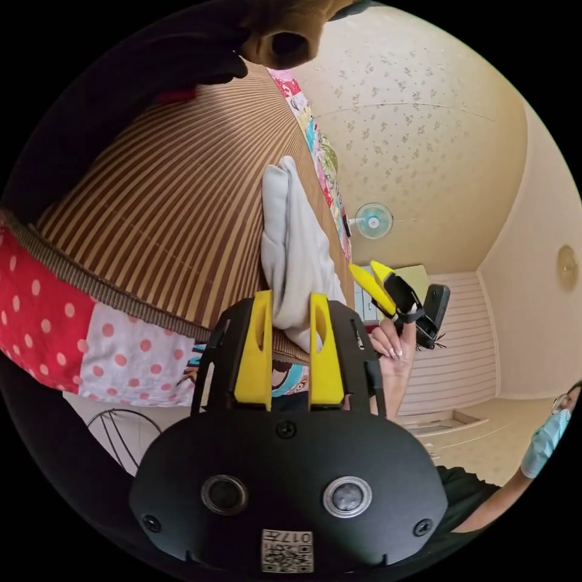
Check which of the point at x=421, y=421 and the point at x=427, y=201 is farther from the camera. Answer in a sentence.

That would be the point at x=421, y=421.

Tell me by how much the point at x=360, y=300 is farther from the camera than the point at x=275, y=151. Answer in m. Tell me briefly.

2.22 m farther.

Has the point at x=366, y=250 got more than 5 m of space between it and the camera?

No.

